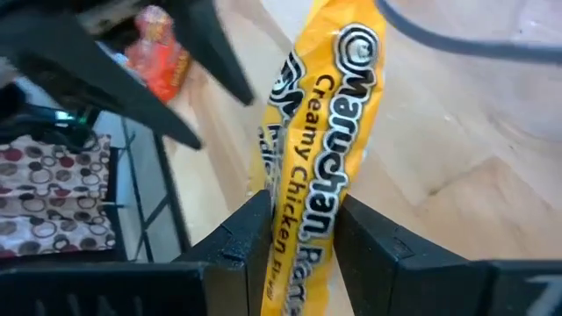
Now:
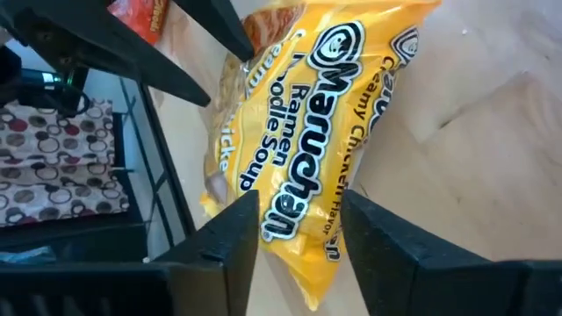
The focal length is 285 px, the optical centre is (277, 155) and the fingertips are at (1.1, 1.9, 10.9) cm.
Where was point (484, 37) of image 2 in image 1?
[462, 123]
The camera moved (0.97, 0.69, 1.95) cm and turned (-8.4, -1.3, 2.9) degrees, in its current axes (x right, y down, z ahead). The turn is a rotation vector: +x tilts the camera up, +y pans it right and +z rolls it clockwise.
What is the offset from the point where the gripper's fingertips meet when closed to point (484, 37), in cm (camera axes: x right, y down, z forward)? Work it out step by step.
Match in image 1: (462, 123)
Lens distortion: small
With the camera's turn undone = (462, 123) rotated by (8.4, 1.3, -2.9) degrees = (474, 69)
Parallax in y = 69 - 37 = 32 px
Pixels from centre = 69 - 155 = -86 px
Depth = (focal length × move down - pixels from centre × move ahead) / parallax = (285 × 0.69 - (-86) × 1.95) / 32 = (196.65 - (-167.7)) / 32 = 364.35 / 32 = 11.4 cm
Right of the camera = (x - centre x) × depth / focal length = (484 - 277) × 11.4 / 285 = 8.3 cm
Down from the camera = (y - centre y) × depth / focal length = (37 - 155) × 11.4 / 285 = -4.7 cm
Offset = (right, down, depth) - fingertips = (8.3, -4.7, 11.4) - (1.1, 1.9, 10.9) = (7.2, -6.6, 0.5) cm
Would closing now pinch that exact spot? no
